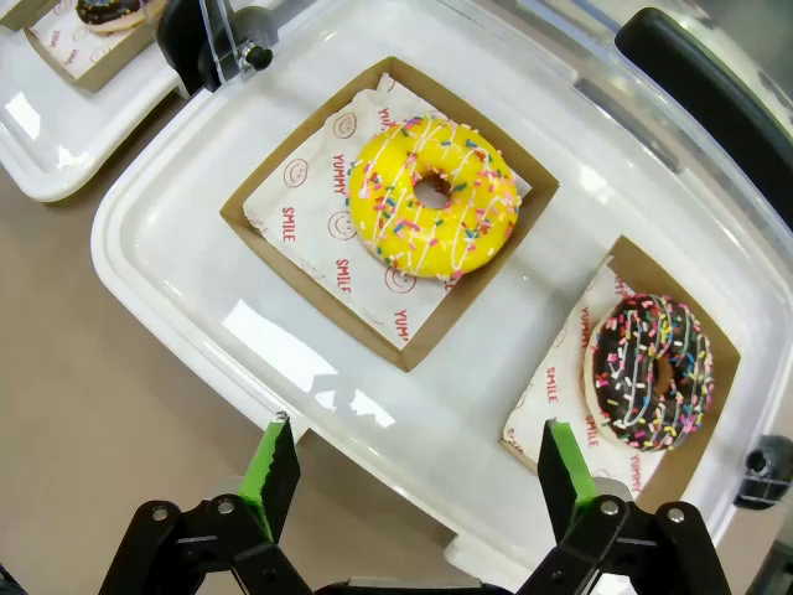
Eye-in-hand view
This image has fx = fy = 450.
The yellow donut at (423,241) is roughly ninety-one millimetres across.
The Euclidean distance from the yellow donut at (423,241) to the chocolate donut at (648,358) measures one hundred forty-two millimetres.
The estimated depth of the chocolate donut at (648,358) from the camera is two hundred twenty-three millimetres.
